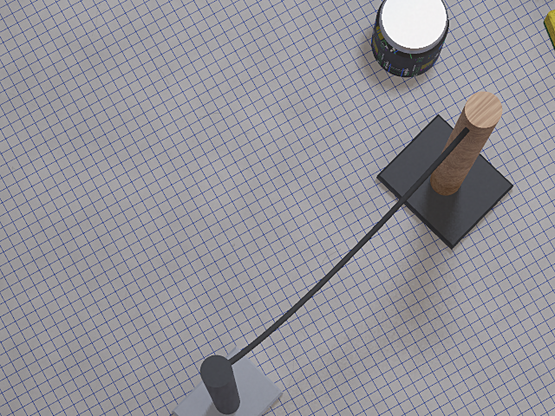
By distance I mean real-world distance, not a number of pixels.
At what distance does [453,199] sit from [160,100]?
30.0 cm

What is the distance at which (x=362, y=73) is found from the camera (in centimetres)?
180.4

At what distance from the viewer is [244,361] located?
68.58 inches

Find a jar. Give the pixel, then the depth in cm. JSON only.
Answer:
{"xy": [409, 35], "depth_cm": 170.5}

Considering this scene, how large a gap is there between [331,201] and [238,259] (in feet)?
0.351

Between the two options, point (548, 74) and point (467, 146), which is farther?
point (548, 74)

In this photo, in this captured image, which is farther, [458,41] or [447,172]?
[458,41]

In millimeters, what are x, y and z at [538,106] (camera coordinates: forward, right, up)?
(1799, 256, 100)

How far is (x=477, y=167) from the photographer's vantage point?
177.4 centimetres

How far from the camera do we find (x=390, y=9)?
1.709m

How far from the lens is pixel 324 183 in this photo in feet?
5.859

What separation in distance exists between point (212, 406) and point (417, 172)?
0.299m

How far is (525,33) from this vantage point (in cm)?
181.1

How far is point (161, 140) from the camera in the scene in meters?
1.792

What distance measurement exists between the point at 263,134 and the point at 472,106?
1.224 feet

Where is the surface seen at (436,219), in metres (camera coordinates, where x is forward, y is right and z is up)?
(1.765, 0.153, -0.011)

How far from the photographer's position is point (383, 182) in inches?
69.84

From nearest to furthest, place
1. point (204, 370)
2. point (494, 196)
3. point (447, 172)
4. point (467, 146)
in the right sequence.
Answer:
point (204, 370) < point (467, 146) < point (447, 172) < point (494, 196)
